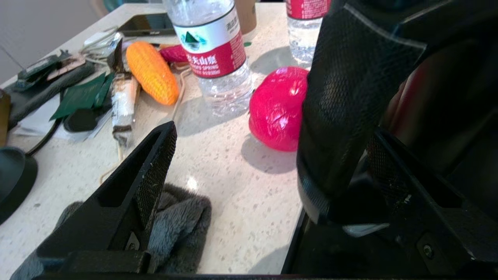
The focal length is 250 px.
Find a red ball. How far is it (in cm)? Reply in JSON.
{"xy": [277, 108], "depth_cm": 21.6}
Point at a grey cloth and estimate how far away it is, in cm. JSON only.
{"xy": [179, 229], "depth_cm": 19.3}
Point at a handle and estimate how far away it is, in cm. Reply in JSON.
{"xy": [342, 97], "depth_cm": 7.9}
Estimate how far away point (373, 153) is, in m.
0.11
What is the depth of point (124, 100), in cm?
32.8
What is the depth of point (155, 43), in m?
0.48
